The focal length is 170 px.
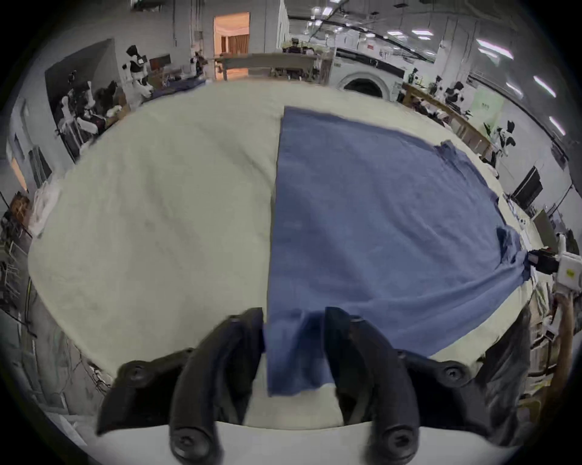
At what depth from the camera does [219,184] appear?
194 mm

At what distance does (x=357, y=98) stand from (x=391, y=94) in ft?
2.69

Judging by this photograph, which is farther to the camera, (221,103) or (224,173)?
(221,103)

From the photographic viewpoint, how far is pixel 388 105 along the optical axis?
612 millimetres

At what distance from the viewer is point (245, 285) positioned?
0.453 ft

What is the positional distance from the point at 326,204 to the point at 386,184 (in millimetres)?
112

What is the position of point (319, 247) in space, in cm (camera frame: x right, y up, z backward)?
(2.6, -1.3, -16.0)

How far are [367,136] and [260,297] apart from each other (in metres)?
0.35

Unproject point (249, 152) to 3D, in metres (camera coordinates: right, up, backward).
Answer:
(-0.061, 0.118, -0.232)

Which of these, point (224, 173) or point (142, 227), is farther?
point (224, 173)

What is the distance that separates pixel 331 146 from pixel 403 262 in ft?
0.67

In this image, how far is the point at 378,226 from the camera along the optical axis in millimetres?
183

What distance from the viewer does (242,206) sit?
7.07 inches

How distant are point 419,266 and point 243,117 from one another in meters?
0.41

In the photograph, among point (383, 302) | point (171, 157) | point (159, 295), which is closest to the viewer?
point (159, 295)

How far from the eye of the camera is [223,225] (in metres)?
0.17

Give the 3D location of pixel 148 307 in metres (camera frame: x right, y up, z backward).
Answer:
(-0.132, -0.069, -0.113)

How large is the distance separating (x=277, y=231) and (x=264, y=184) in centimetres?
6.7

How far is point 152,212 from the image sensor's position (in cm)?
16.5

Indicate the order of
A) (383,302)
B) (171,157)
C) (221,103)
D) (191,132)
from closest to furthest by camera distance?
(383,302) → (171,157) → (191,132) → (221,103)

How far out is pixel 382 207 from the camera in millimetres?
199

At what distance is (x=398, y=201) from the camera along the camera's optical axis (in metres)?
0.21

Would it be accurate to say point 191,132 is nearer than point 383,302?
No
